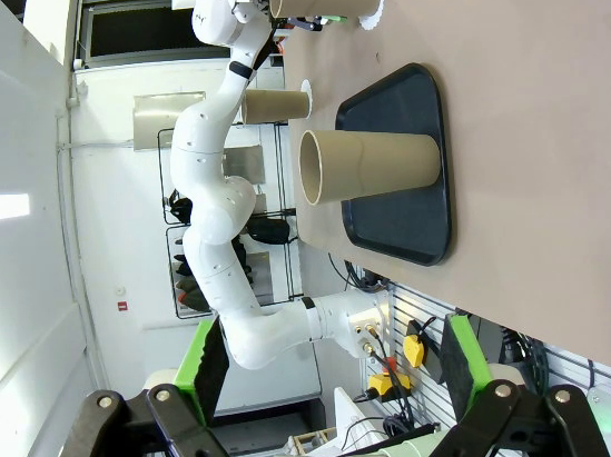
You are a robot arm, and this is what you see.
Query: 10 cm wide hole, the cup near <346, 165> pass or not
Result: Yes.
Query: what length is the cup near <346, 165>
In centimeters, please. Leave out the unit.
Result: 17.3
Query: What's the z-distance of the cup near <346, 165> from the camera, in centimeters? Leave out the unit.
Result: 42.9
